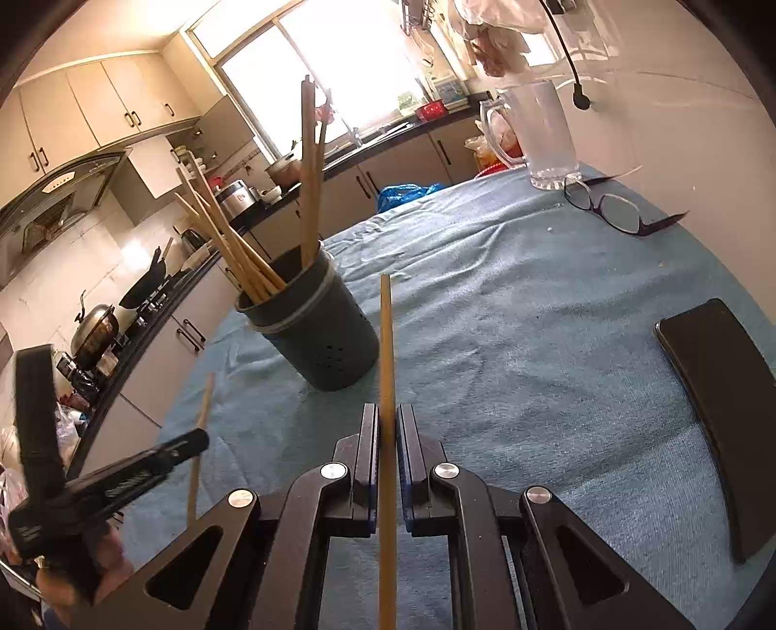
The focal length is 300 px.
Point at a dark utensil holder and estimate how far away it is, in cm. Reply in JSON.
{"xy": [316, 324], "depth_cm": 20.4}
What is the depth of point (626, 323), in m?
0.150
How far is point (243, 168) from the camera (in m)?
1.716
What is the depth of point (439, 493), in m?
0.073
